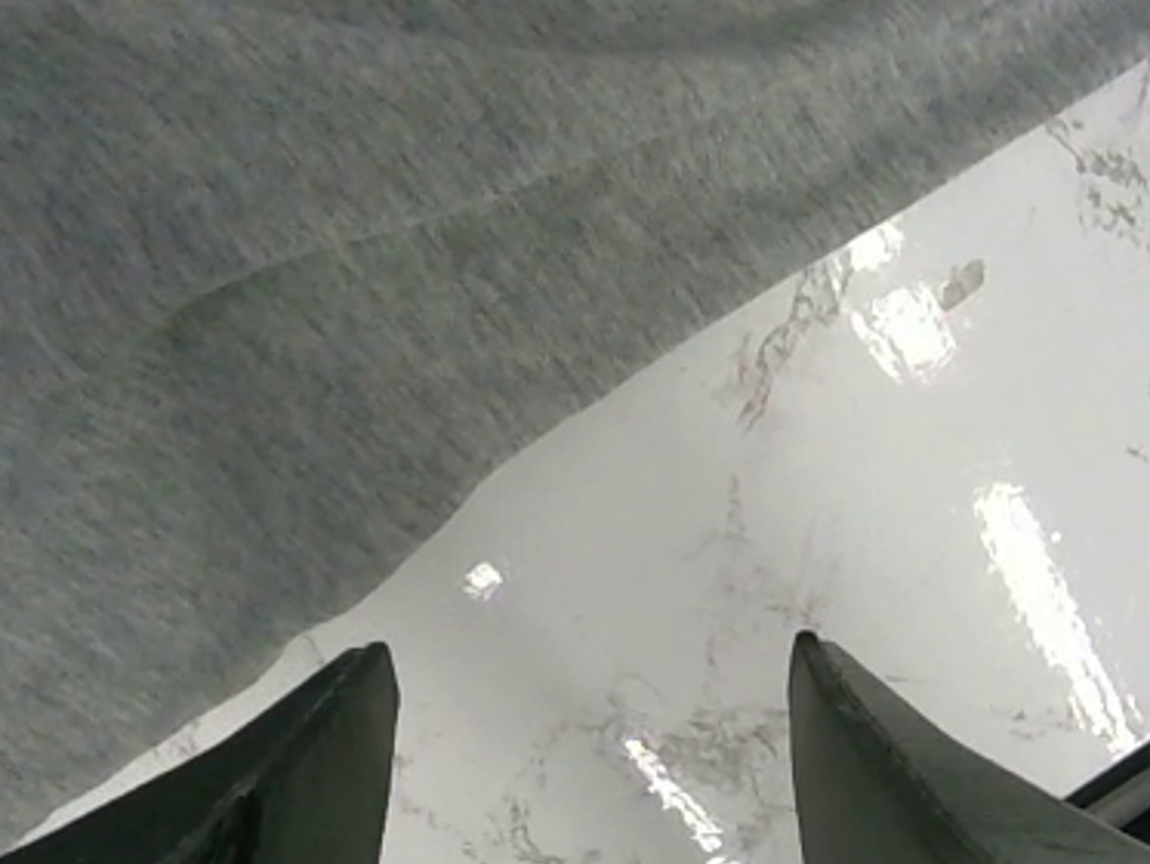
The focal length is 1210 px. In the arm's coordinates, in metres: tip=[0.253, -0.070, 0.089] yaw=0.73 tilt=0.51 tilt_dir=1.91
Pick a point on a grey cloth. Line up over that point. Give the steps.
Grey cloth: pixel (137, 174)
Going straight down, the gripper lands at: (497, 455)
Error right in the picture: about -0.055 m
Error up in the picture: about 0.052 m
Picture right, in the arm's axes = (cos(yaw), sin(yaw)) = (cos(0.73), sin(0.73)) = (0.745, 0.667)
Picture up, in the arm's axes = (-sin(yaw), cos(yaw)) = (-0.667, 0.745)
Move = error right * picture right + error up * picture up = -0.055 * (0.745, 0.667) + 0.052 * (-0.667, 0.745) = (-0.076, 0.002) m
Goal = tip + move = (0.253, -0.070) + (-0.076, 0.002) = (0.177, -0.068) m
Length of the move = sqrt((-0.076)^2 + 0.002^2) = 0.076 m
Lined up already (within 0.02 m)? 0.076 >= 0.02, so no
